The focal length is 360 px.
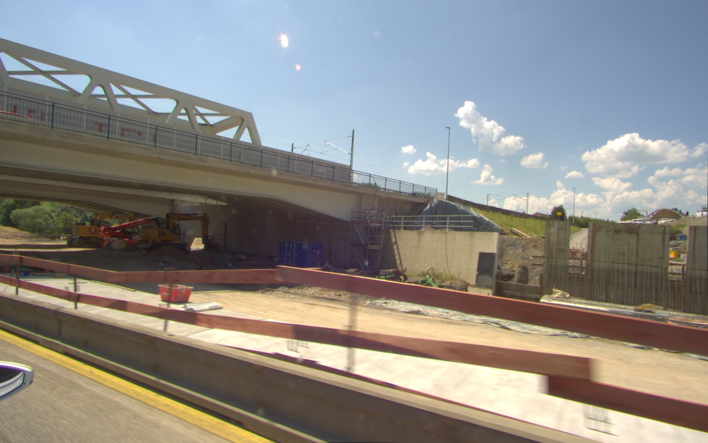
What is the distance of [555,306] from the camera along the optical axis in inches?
858

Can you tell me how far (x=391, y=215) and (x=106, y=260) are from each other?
81.8 feet

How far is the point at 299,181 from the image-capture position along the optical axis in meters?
28.4

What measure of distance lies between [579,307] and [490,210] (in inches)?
1253

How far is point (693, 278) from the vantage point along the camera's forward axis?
840 inches

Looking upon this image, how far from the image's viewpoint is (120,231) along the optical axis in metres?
41.4

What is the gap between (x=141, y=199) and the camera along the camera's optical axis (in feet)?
159

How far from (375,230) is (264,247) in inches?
556

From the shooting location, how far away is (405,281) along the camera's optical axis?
28.8m

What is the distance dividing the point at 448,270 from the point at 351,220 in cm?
1088

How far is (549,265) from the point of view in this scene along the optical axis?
25.2 m

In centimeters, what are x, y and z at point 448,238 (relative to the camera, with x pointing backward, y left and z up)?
(-2847, -743, -75)

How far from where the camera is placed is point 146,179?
2218 cm

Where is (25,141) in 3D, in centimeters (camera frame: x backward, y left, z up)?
(-1798, 1631, 414)

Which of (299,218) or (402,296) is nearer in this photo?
(402,296)

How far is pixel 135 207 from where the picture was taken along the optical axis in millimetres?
48106

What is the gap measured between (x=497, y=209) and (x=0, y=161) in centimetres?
5283

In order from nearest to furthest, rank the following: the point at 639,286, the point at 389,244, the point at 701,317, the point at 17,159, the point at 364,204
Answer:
the point at 17,159 → the point at 701,317 → the point at 639,286 → the point at 389,244 → the point at 364,204

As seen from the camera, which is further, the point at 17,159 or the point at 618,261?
the point at 618,261

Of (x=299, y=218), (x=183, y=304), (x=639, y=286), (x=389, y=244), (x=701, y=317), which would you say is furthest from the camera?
(x=299, y=218)

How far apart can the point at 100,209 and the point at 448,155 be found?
1973 inches

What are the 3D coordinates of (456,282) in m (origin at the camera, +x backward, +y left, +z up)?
(-26.60, -7.48, -3.84)

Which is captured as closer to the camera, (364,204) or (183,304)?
(183,304)
